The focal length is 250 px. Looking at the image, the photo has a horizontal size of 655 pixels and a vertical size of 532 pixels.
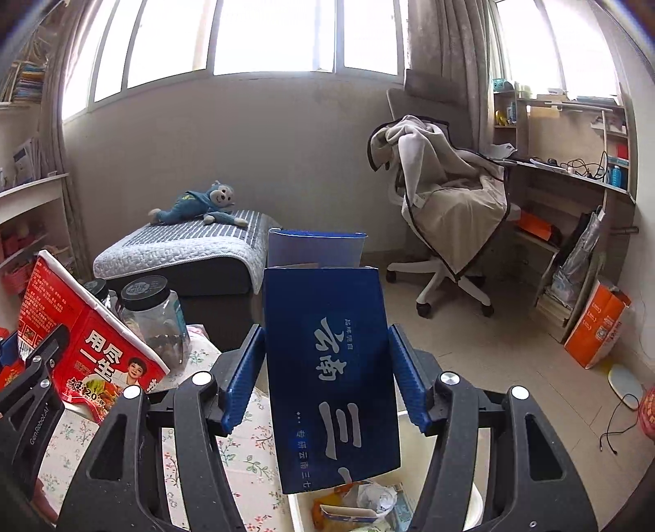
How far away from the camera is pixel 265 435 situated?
0.953 ft

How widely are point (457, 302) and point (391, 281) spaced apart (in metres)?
0.36

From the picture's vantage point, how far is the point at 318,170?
1.18 m

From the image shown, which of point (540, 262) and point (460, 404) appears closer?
point (460, 404)

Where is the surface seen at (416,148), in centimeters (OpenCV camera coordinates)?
(30.4, -40.8, 75.9)

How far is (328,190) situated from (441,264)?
0.67 meters

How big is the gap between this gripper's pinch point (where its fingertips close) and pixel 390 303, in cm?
100.1

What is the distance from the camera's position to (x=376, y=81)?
103.3 cm

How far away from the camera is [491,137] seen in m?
1.20

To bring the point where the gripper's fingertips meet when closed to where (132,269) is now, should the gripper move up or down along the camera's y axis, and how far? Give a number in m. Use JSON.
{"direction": "up", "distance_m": 0.030}

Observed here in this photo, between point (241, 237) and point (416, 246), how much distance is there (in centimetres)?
102.2

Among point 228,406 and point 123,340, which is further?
point 123,340

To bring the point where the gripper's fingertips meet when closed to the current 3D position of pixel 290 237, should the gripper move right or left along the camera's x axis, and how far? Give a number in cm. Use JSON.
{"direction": "left", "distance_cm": 2.0}

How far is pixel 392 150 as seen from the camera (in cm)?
97.5

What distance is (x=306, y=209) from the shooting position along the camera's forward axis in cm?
123.8

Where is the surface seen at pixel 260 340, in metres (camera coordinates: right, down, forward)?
(-0.029, 0.031, 0.104)

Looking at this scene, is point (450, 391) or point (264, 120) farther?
point (264, 120)

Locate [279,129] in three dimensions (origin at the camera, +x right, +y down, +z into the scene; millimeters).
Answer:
(-226, -649, 1048)

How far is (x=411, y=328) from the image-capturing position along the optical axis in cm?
91.4

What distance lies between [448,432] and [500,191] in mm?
1055

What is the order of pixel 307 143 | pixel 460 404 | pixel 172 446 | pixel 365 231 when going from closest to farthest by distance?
pixel 460 404, pixel 172 446, pixel 307 143, pixel 365 231

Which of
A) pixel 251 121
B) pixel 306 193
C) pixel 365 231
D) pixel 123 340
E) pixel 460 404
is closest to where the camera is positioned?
pixel 460 404

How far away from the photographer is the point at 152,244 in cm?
62.3

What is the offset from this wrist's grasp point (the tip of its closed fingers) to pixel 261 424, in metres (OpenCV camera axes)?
(-0.097, 0.189, 0.176)

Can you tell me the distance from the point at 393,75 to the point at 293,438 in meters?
1.49

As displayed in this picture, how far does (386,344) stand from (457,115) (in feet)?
4.64

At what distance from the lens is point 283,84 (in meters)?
0.96
